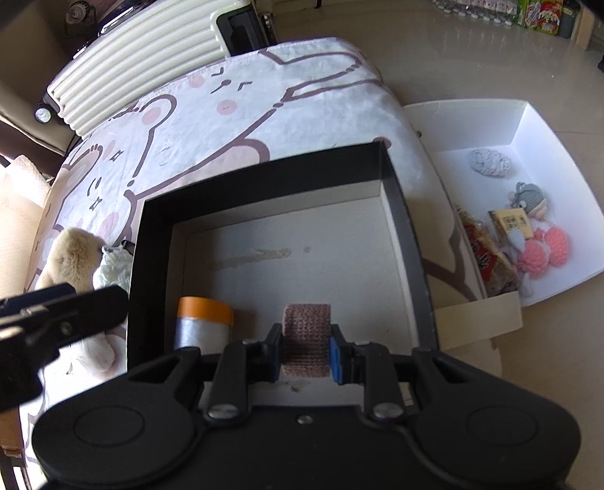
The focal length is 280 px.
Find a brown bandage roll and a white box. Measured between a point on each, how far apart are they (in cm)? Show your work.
Brown bandage roll: at (307, 323), depth ≈ 12.9 cm
White box: at (453, 128), depth ≈ 38.9 cm
Gap in the image plane ≈ 35.3 cm
Depth gap = 38.9 - 12.9 = 26.0 cm
Straight-line distance = √(gap in the image plane² + depth gap²) = √(35.3² + 26.0²) = 43.8 cm
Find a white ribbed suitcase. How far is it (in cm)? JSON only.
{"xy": [173, 38], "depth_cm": 33.8}
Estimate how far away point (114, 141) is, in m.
0.405
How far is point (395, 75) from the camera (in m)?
0.561
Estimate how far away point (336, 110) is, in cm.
29.7
